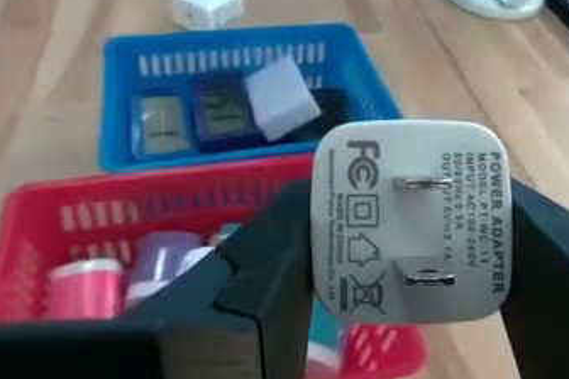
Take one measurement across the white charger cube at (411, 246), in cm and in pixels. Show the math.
Actual span ≈ 3.3 cm
Opposite edges: (411, 120), (411, 322)
Apparent span = 322 − 120 = 202 px
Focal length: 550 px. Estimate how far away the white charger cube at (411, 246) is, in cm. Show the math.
Depth = focal length × actual span ÷ apparent span = 550 × 3.3 ÷ 202 = 9.0 cm
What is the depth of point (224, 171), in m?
0.26
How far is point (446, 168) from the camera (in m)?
0.09
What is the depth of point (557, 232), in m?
0.08
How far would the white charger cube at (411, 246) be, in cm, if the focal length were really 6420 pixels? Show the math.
Depth = focal length × actual span ÷ apparent span = 6420 × 3.3 ÷ 202 = 104.9 cm
